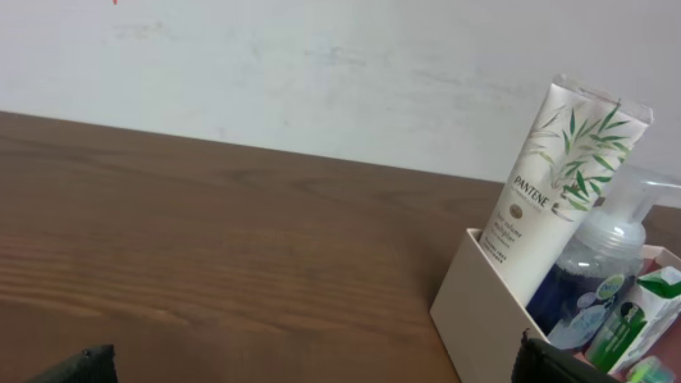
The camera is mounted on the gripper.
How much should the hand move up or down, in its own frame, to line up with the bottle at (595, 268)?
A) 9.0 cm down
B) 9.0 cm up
A)

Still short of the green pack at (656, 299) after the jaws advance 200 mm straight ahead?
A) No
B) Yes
A)

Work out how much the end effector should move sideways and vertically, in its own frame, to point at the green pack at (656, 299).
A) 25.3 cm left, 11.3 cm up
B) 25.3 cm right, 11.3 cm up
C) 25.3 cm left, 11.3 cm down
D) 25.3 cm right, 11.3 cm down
D)

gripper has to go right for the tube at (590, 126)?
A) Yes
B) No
A)

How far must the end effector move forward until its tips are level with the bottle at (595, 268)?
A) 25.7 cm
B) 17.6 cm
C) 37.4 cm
B)

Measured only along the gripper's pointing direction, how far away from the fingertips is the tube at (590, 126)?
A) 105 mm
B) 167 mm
B)

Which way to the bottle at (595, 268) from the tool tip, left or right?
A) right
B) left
A)

